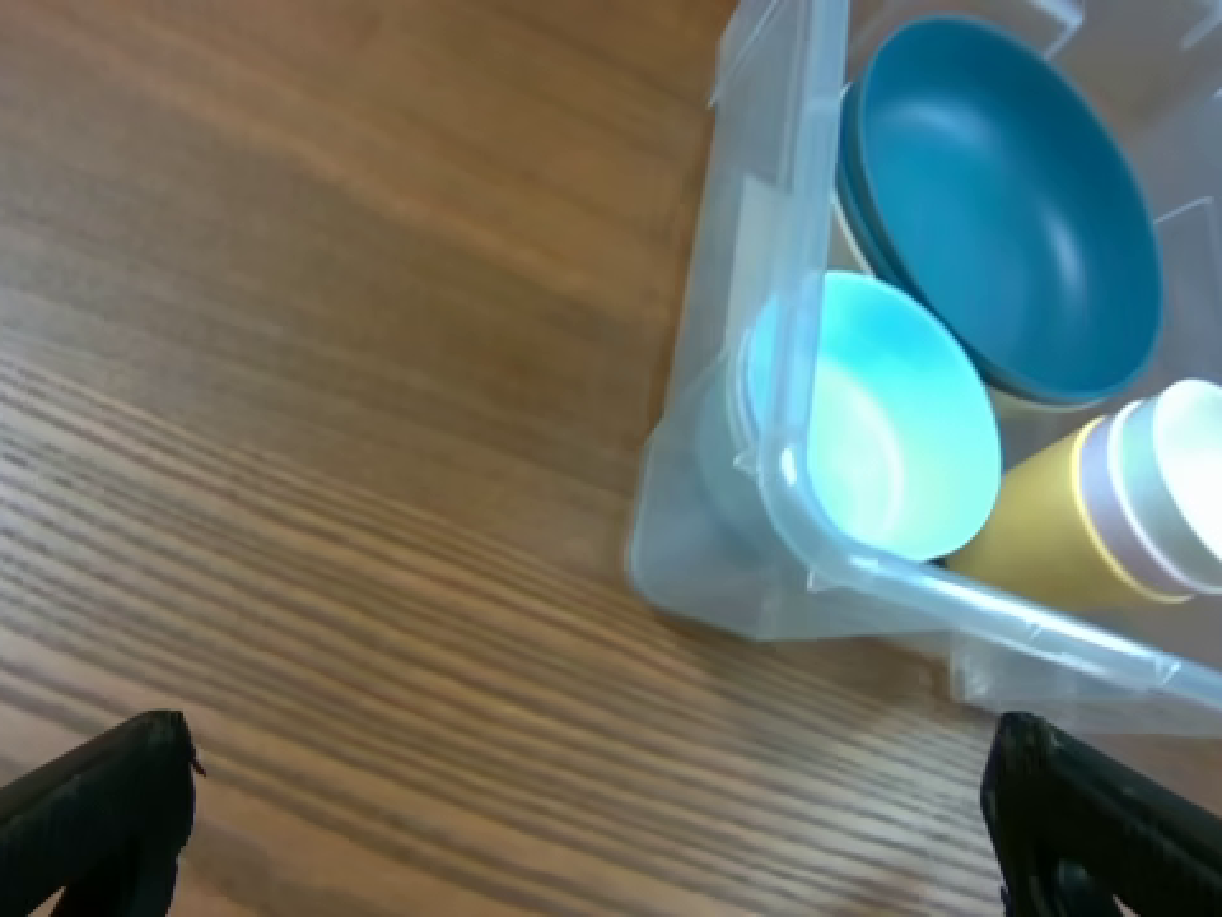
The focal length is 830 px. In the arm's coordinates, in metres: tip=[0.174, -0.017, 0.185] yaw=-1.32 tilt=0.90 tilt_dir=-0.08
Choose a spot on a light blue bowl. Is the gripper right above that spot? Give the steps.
Light blue bowl: at (902, 416)
Going straight down, the gripper lands at: (357, 773)
Offset right in the image: about 0.213 m
Offset up in the image: about 0.150 m
Image right, in the arm's axes = (cos(yaw), sin(yaw)) = (cos(-1.32), sin(-1.32)) = (0.248, -0.969)
Image up, in the arm's axes = (-sin(yaw), cos(yaw)) = (0.969, 0.248)
Move = offset right * image right + offset up * image up = 0.213 * (0.248, -0.969) + 0.150 * (0.969, 0.248) = (0.198, -0.169) m
New position = tip + move = (0.174, -0.017) + (0.198, -0.169) = (0.372, -0.186) m
Length of the move = sqrt(0.198^2 + (-0.169)^2) = 0.260 m
Lined up (within 0.02 m)? 0.260 >= 0.02, so no
